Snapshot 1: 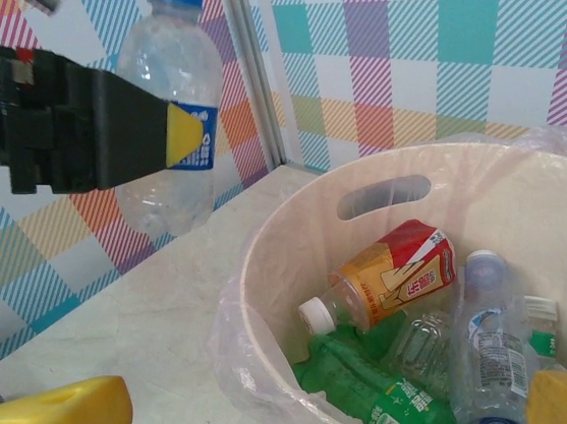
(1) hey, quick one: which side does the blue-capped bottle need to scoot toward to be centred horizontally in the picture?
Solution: left
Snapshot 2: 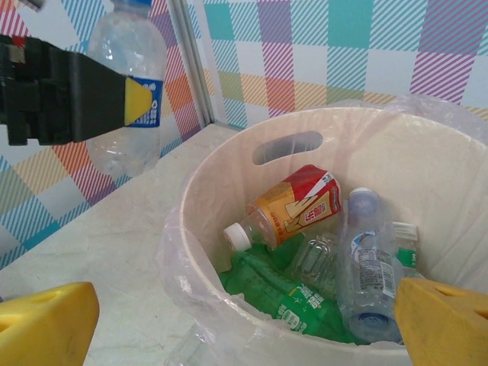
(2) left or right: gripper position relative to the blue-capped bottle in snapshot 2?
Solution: left
